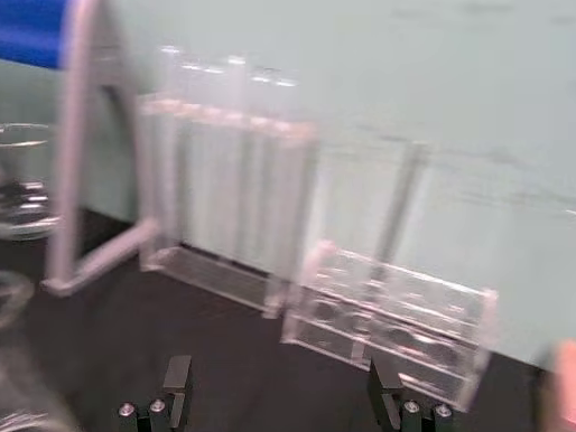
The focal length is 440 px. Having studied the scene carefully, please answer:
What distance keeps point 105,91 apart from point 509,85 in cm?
34.4

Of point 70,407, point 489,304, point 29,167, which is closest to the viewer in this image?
point 70,407

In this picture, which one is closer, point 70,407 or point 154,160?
point 70,407

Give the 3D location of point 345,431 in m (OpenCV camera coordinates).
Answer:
(0.042, 0.159, 0.322)

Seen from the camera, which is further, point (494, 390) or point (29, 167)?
point (29, 167)

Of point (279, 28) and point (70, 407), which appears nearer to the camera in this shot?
point (70, 407)

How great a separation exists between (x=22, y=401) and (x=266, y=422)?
0.167 meters

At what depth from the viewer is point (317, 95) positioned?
404 millimetres

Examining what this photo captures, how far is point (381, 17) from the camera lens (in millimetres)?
360

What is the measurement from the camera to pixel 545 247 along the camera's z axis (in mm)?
373

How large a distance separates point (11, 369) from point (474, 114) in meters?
0.359

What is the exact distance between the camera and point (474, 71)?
347mm

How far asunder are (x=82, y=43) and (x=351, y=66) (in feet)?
0.744

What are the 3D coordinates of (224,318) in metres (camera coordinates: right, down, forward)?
(-0.061, 0.098, 0.415)

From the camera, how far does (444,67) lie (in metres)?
0.354

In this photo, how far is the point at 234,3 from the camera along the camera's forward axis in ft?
1.326

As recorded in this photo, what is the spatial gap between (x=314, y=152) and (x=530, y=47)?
0.615 feet

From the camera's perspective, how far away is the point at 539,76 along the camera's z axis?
0.332 m

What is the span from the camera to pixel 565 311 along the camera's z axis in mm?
385

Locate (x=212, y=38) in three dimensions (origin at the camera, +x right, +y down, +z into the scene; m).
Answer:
(-0.073, -0.172, 0.427)

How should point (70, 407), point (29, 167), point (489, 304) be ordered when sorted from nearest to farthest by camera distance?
point (70, 407)
point (489, 304)
point (29, 167)

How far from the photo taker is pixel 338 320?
41.8 centimetres

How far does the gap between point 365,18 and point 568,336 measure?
1.053ft
